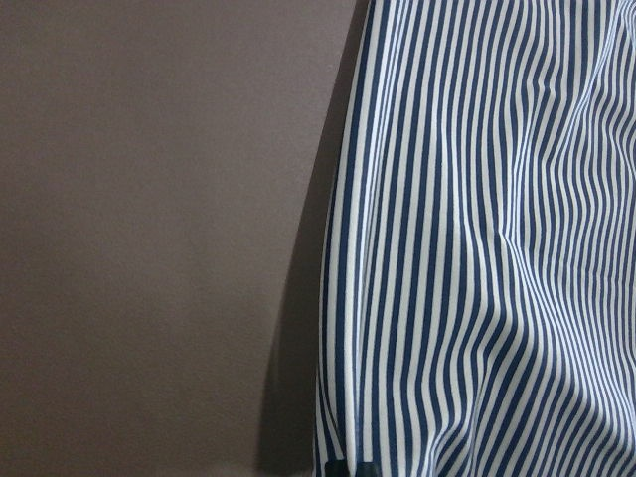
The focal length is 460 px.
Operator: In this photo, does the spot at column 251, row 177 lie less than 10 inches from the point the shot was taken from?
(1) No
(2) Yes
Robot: 2
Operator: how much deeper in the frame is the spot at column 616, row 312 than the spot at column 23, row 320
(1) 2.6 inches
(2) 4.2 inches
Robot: 2
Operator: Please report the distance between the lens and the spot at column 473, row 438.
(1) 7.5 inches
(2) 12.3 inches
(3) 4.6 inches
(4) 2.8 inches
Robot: 1
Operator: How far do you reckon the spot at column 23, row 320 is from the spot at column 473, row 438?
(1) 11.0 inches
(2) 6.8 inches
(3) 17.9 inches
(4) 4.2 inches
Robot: 2
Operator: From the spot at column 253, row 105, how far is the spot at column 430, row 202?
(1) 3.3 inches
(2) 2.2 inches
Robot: 1
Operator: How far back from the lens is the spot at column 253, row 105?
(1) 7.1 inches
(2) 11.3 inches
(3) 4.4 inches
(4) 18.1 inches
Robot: 1
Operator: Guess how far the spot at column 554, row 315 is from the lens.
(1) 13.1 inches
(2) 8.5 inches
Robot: 2
